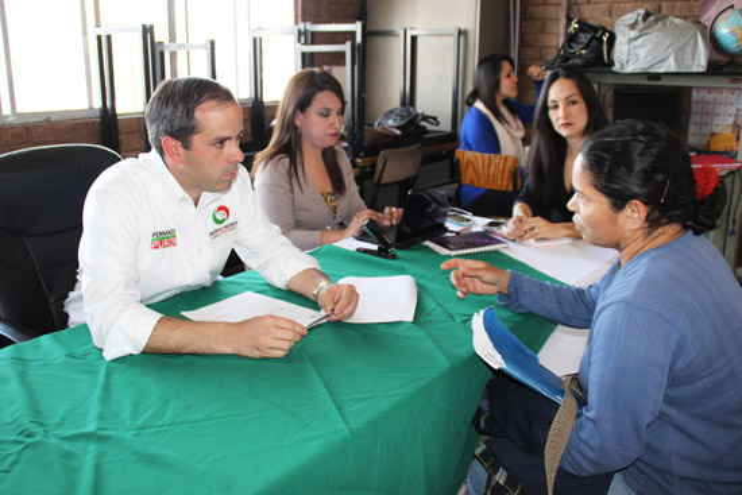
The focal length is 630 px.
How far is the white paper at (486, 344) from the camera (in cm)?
117.0
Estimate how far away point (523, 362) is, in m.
1.188
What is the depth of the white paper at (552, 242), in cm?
222.3
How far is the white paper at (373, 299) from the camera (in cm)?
160.7
